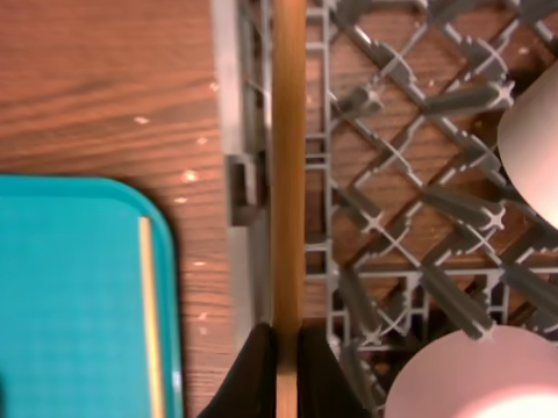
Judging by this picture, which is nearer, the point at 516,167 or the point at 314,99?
the point at 516,167

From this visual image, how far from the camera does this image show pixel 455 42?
0.736 ft

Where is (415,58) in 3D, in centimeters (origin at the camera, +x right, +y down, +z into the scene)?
(8.6, -9.4, 23.3)

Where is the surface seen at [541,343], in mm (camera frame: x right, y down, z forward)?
(146, 75, 206)

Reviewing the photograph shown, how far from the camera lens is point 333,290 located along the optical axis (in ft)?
0.801

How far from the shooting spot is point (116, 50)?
0.802 feet

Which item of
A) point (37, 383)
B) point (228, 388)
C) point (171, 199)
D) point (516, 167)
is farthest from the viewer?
point (37, 383)

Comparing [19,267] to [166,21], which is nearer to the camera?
[166,21]

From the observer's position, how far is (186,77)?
0.806ft

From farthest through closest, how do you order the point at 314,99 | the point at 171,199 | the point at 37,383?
1. the point at 37,383
2. the point at 171,199
3. the point at 314,99

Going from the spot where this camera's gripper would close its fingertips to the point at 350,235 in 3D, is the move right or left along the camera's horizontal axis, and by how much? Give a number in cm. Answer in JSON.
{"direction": "right", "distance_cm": 4.6}

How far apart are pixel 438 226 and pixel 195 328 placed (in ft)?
0.602

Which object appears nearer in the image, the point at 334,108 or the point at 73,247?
the point at 334,108

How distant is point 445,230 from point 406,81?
3.93 inches

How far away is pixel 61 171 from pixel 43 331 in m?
0.119

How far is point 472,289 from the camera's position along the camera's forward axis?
0.819 feet

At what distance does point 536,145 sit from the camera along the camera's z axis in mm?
165

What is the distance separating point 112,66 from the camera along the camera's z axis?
0.808 feet

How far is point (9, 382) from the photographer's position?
0.283 m

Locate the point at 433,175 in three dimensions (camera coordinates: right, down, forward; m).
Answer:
(0.101, -0.022, 0.244)

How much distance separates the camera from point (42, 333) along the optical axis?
276mm

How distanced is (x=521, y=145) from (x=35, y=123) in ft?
0.952

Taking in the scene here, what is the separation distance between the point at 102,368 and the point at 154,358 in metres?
0.041

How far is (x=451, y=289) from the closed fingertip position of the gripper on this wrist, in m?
0.145

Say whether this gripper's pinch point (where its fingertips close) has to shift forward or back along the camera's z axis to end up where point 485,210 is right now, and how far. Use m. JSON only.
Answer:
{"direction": "forward", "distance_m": 0.070}

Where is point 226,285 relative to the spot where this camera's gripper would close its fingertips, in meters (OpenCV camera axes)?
(-0.038, 0.019, 0.172)

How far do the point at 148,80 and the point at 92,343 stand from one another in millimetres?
191
